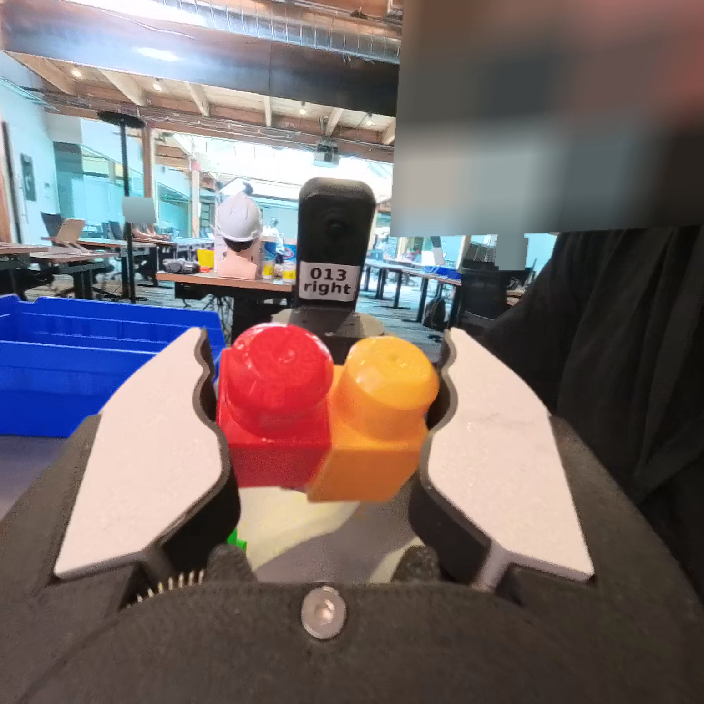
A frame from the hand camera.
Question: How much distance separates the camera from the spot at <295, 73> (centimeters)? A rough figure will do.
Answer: Around 373cm

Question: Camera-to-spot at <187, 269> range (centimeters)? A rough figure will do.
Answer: Around 166cm

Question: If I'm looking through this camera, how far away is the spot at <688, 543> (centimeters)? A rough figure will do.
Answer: Around 23cm

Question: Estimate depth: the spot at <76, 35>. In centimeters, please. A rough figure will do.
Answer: Around 329cm

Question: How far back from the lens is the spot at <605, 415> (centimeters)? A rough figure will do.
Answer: Around 29cm

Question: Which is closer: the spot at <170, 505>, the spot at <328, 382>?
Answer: The spot at <170, 505>

